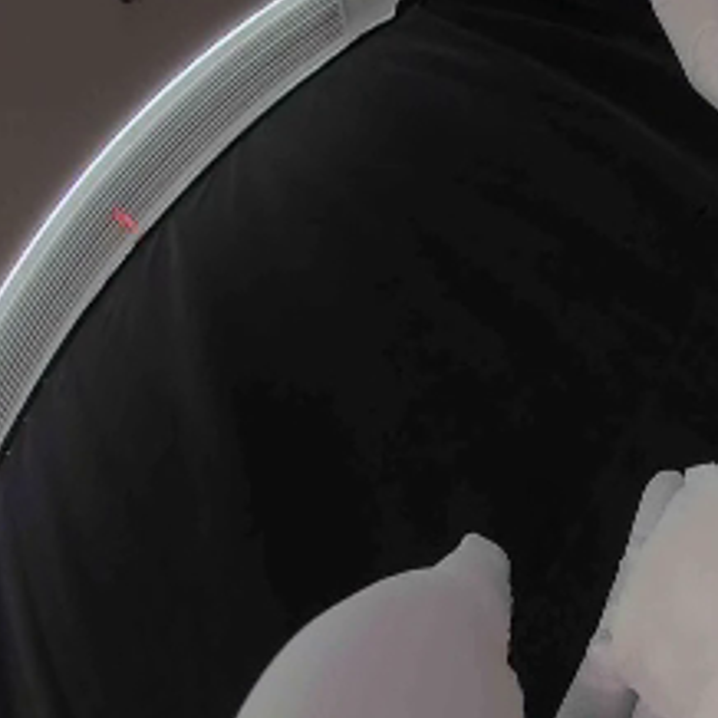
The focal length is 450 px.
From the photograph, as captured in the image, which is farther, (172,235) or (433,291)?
(172,235)

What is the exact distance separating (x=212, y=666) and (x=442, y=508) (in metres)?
0.41

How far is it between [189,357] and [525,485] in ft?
2.33

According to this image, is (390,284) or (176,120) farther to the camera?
(176,120)

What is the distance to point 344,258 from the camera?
0.90 metres

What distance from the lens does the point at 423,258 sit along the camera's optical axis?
826 mm

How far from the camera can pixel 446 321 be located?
74.1cm

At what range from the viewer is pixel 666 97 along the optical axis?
79.1 cm

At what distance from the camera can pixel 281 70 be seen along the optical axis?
1300 millimetres

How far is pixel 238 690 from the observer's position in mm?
593

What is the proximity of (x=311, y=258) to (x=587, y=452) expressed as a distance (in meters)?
0.62

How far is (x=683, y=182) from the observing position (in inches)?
27.68

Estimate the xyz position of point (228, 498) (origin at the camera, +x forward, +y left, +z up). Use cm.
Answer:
(75.0, 22.4, -17.4)

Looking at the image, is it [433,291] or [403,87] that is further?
[403,87]

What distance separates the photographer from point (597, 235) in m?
0.72

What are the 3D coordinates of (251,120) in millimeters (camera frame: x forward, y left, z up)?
(1303, 329, 554)

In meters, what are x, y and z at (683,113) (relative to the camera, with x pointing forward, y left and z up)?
(0.760, -0.617, 0.470)

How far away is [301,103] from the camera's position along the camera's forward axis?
1.28m

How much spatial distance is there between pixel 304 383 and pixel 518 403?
36.3 cm

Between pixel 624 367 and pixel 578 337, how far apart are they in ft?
0.27

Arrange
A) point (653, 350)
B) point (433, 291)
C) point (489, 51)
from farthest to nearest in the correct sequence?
point (489, 51)
point (433, 291)
point (653, 350)

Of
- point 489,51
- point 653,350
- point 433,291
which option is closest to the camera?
point 653,350

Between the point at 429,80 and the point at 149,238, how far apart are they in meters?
0.79
